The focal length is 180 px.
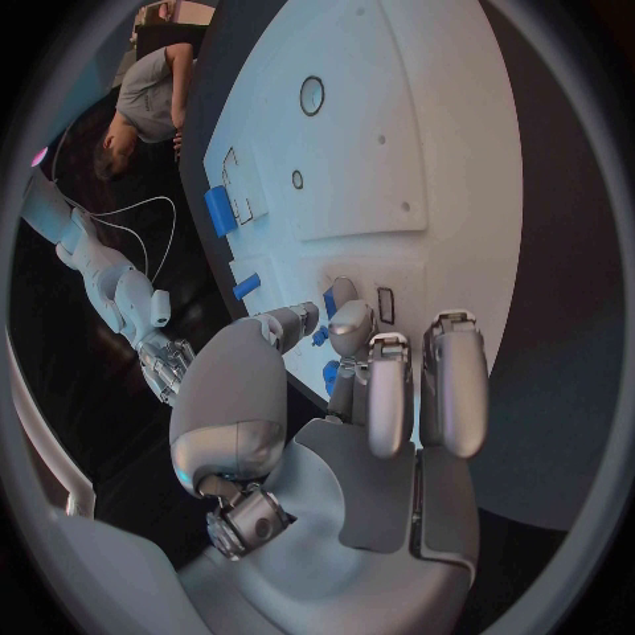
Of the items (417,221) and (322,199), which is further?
(322,199)

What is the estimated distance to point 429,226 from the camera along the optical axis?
0.082 m

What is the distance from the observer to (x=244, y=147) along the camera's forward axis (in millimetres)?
140

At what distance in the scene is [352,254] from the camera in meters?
0.128

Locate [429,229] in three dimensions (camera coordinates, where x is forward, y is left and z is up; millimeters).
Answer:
(83, -58, 39)

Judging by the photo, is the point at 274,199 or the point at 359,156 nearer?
the point at 359,156

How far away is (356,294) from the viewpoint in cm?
13.2

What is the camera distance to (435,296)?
0.096 meters

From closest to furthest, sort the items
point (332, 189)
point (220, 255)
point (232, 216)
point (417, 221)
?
point (417, 221), point (332, 189), point (232, 216), point (220, 255)

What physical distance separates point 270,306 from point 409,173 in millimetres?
221

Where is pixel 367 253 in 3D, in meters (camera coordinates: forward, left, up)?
(0.119, -0.031, 0.036)

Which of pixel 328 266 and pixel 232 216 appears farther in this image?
pixel 232 216

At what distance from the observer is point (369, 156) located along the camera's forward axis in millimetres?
82

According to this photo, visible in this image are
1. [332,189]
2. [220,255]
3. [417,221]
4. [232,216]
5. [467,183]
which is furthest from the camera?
[220,255]

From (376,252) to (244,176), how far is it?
0.142 m

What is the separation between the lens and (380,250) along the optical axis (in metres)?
0.111

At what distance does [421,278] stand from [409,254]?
13 millimetres

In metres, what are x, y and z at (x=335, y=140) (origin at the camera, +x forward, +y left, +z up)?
(0.089, -0.008, 0.086)

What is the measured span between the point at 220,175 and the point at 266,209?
0.439 ft

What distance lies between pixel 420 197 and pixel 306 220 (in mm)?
87

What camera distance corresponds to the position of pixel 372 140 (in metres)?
0.076

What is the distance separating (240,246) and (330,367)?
0.206 metres

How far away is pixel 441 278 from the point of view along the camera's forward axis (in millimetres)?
89
